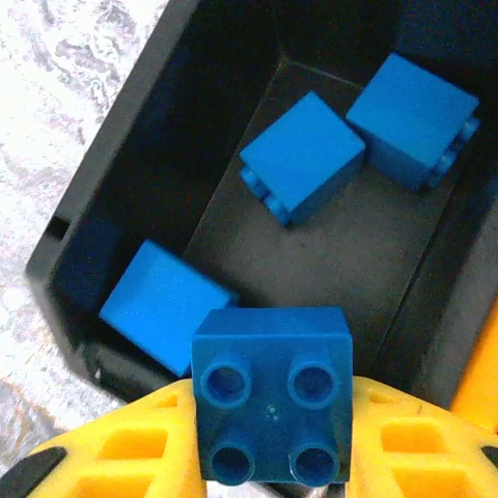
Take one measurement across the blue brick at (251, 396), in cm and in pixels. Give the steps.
Physical size ≈ 3.0 cm
Opposite edges: (195, 396), (351, 396)
Apparent size = 351 - 195 = 156 px
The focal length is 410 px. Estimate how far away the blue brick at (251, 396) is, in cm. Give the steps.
Distance = focal length × physical size / apparent size = 410 × 3.0 / 156 = 7.9 cm
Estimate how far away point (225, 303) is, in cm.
13.8
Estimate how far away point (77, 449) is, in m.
0.063
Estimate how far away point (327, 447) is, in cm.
7.4
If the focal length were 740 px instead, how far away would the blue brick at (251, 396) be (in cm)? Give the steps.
Distance = focal length × physical size / apparent size = 740 × 3.0 / 156 = 14.2 cm
